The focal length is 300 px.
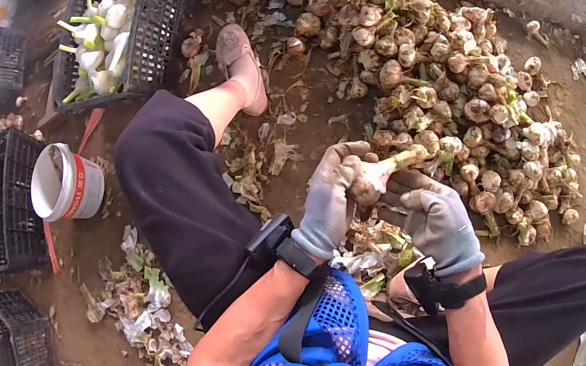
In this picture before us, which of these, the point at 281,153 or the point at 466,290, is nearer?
the point at 466,290

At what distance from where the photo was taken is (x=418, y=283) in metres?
0.335

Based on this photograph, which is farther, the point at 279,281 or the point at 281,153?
the point at 281,153

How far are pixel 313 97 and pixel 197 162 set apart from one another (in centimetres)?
41.8

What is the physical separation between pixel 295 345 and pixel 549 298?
0.343 m

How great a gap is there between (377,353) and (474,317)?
0.393 ft

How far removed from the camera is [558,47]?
2.026 feet

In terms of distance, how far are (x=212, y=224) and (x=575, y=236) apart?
915 millimetres

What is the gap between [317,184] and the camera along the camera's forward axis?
33.9cm

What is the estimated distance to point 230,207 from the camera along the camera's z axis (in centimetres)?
38.5

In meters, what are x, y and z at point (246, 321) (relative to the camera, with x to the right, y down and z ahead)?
(-0.060, 0.156, 0.316)

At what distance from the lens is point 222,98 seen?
53.5cm

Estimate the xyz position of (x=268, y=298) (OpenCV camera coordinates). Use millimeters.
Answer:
(-33, 130, 325)

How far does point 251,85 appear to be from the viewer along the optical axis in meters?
0.637

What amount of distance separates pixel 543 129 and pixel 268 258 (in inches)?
26.01

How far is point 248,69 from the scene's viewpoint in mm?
632

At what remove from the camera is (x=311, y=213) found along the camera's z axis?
0.336 meters

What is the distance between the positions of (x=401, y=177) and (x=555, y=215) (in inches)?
23.75

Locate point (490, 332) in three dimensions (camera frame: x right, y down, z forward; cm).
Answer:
(22.1, 17.6, 25.9)

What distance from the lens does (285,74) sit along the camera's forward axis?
0.697 m
